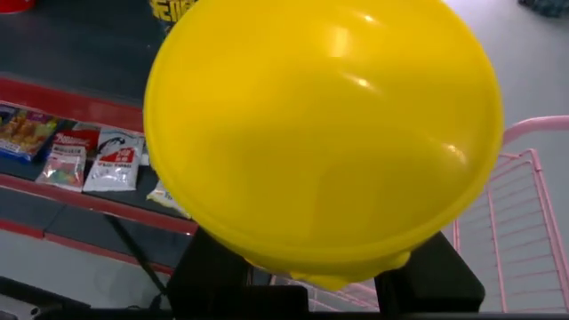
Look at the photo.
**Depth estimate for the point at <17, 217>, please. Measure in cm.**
111.4 cm.

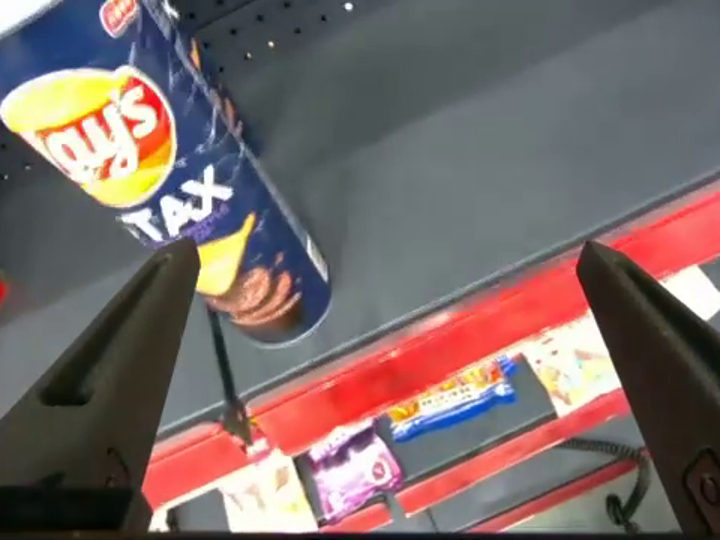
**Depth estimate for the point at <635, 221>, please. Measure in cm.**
26.5 cm.

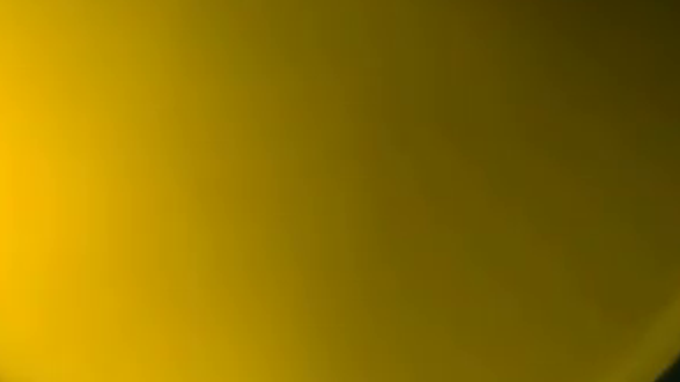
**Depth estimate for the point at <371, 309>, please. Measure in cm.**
6.0 cm.

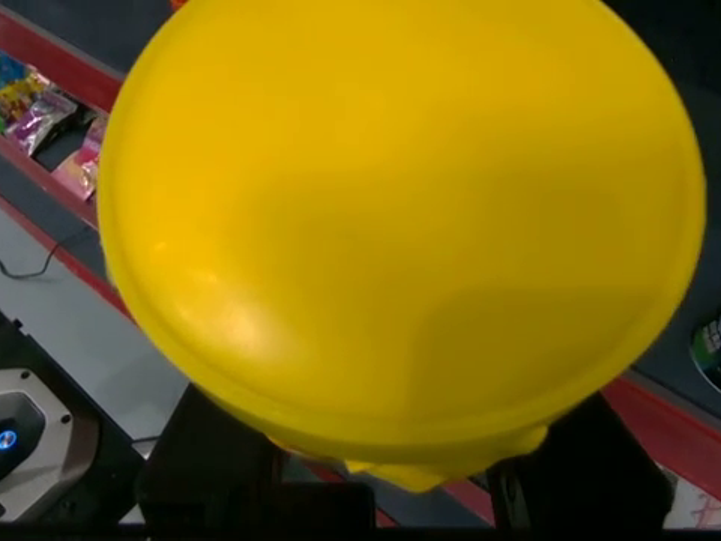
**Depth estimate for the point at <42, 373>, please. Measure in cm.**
43.2 cm.

